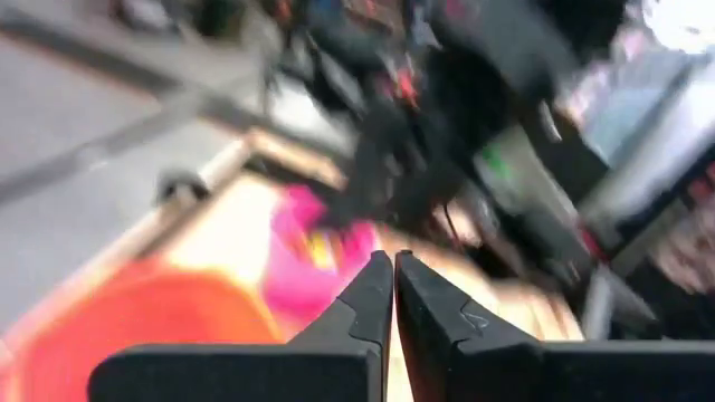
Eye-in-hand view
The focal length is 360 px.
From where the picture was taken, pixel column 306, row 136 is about 2.77 meters away.
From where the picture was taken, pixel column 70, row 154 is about 1.78 meters away.
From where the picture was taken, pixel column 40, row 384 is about 0.22 meters away.
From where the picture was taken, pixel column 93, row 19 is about 3.33 meters away.
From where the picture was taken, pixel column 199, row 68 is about 3.33 meters away.
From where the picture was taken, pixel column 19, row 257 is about 1.27 meters away.
